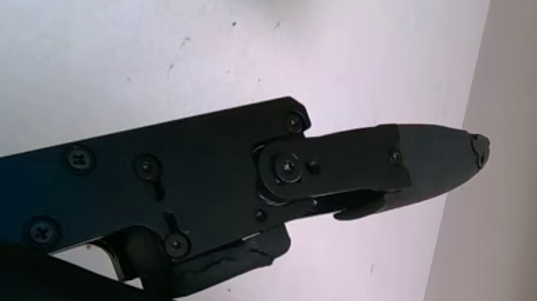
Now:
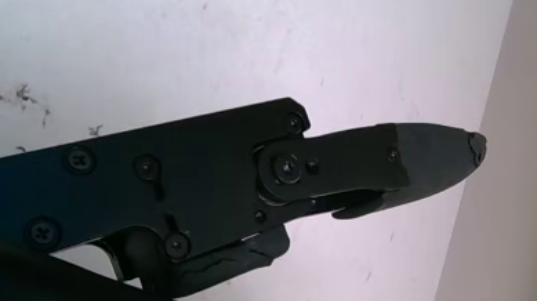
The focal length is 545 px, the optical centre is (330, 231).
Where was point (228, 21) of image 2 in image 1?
[198, 76]
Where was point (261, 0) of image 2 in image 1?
[230, 52]
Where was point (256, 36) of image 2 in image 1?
[226, 87]
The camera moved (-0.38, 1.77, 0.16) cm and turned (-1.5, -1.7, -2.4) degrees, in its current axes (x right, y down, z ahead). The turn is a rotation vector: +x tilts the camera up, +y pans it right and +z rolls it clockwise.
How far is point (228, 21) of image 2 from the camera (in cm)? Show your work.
Same point in image 1: (198, 76)
Lens distortion: small
Corrected for the turn = (198, 76) rotated by (1.5, 1.7, 2.4) degrees = (221, 56)
Parallax in y = 56 − 21 = 35 px
Pixels from centre = 56 − 231 = -175 px
Depth = (focal length × move down − pixels from centre × move ahead) / parallax = (545 × 1.77 − (-175) × 0.16) / 35 = (964.65 − (-28)) / 35 = 992.65 / 35 = 28.4 cm
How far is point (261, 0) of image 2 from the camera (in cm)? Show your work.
Same point in image 1: (230, 52)
Lens distortion: small
Corrected for the turn = (230, 52) rotated by (1.5, 1.7, 2.4) degrees = (254, 33)
Parallax in y = 33 − 0 = 33 px
Pixels from centre = 33 − 231 = -198 px
Depth = (focal length × move down − pixels from centre × move ahead) / parallax = (545 × 1.77 − (-198) × 0.16) / 33 = (964.65 − (-31.68)) / 33 = 996.33 / 33 = 30.2 cm
